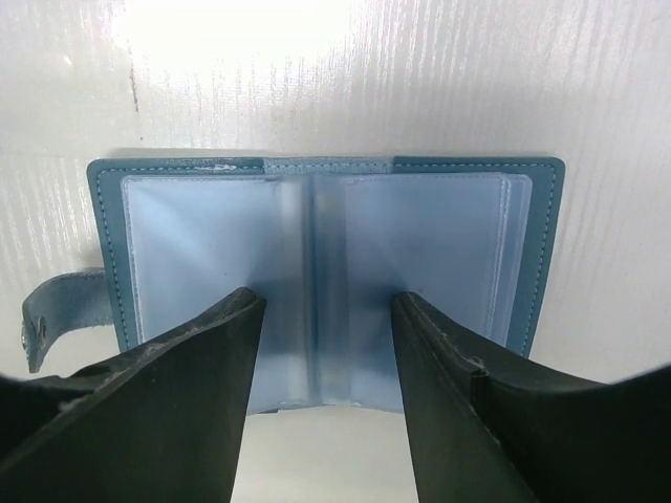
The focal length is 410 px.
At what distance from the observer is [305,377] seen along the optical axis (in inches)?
6.49

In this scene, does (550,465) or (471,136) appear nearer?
(550,465)

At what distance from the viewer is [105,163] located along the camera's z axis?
138 millimetres

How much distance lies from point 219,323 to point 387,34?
0.327 ft

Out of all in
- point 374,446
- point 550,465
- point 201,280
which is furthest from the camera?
point 374,446

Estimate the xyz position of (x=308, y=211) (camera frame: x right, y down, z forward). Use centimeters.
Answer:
(-0.8, -1.3, 14.3)

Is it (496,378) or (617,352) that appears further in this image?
(617,352)

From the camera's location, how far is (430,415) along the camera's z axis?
9.7cm

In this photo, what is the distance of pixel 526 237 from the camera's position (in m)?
0.144

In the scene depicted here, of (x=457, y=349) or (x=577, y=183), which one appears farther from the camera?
(x=577, y=183)

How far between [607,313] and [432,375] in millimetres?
106

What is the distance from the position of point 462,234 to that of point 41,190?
0.494ft

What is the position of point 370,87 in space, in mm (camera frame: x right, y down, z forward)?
(12, -52, 133)

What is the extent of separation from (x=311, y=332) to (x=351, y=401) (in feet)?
0.117

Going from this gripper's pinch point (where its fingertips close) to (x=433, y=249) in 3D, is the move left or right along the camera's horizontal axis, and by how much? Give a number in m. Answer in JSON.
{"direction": "right", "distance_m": 0.038}

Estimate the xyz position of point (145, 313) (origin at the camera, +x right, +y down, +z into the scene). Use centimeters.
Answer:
(-7.1, 2.5, 15.5)

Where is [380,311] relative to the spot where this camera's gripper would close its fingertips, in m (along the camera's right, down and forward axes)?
(0.020, 0.005, 0.005)

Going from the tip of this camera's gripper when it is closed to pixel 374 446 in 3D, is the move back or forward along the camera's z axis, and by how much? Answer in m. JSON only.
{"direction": "forward", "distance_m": 0.035}

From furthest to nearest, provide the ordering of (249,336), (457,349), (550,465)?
(249,336)
(457,349)
(550,465)

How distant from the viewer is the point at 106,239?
0.145 metres

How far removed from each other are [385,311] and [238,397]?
6.3cm

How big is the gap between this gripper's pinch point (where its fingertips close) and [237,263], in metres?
0.035

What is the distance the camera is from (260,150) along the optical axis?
0.140 metres

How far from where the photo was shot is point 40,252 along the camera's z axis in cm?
15.4

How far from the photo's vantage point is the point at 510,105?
0.438 ft

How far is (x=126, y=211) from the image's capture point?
142 millimetres

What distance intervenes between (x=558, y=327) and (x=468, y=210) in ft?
0.213
